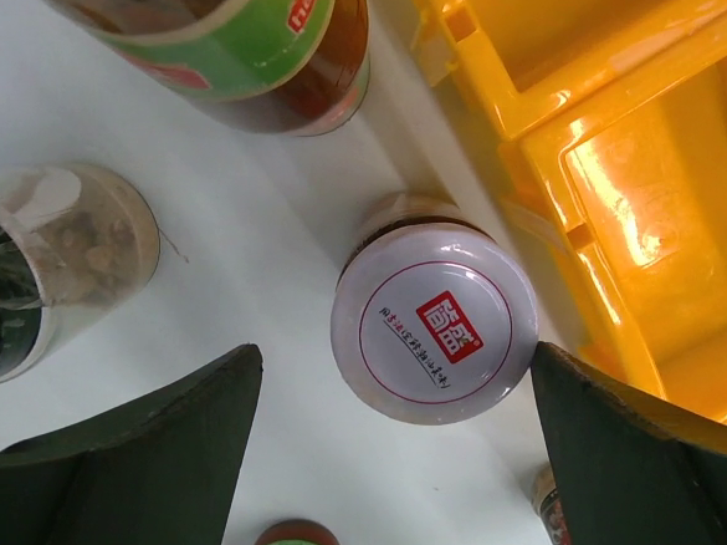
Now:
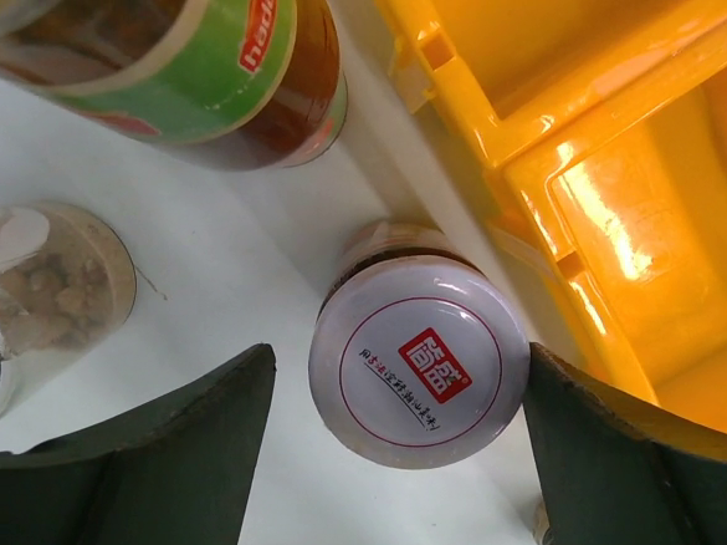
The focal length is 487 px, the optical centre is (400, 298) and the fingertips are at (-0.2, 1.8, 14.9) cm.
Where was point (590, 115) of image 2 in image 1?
[606, 90]
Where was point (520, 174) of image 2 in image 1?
[535, 146]
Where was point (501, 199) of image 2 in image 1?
[515, 172]
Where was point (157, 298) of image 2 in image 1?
[179, 260]
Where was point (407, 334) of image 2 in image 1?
[425, 295]
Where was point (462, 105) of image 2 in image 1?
[483, 76]
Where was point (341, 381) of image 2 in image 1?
[360, 336]
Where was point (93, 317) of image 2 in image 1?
[120, 276]
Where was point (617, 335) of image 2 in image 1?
[620, 305]
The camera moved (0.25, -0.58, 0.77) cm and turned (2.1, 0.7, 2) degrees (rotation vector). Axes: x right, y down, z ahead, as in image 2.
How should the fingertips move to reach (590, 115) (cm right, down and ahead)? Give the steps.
Same point in image 1: (606, 90)
Lens distortion: small
Without the rotation = (606, 90) rotated by (-2.1, -0.7, -2) degrees = (589, 105)
Parallax in y = 105 - 115 = -10 px
Pixels from centre = 105 - 298 = -193 px
Depth = (focal length × move down - pixels from centre × move ahead) / parallax = (487 × (-0.58) - (-193) × 0.77) / (-10) = (-282.46 - (-148.61)) / (-10) = -133.85 / (-10) = 13.4 cm
Right of the camera = (x - centre x) × depth / focal length = (590 - 400) × 13.4 / 487 = 5.2 cm
Down from the camera = (y - centre y) × depth / focal length = (115 - 298) × 13.4 / 487 = -5.0 cm
From the fingertips = (right, down, depth) - fingertips = (5.2, -5.0, 13.4) - (-0.2, 1.8, 14.9) = (5.4, -6.8, -1.5) cm
Between the fingers? no
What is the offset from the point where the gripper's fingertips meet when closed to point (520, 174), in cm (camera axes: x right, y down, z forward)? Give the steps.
Same point in image 1: (535, 146)
Lens distortion: small, but the point shifts too little to triangulate reliably
Depth by eye ≈ 13.4 cm
Right of the camera = (x - centre x) × depth / focal length = (520 - 400) × 13.4 / 487 = 3.3 cm
Down from the camera = (y - centre y) × depth / focal length = (174 - 298) × 13.4 / 487 = -3.4 cm
From the fingertips = (right, down, depth) - fingertips = (3.3, -3.4, 13.4) - (-0.2, 1.8, 14.9) = (3.5, -5.2, -1.5) cm
Between the fingers? no
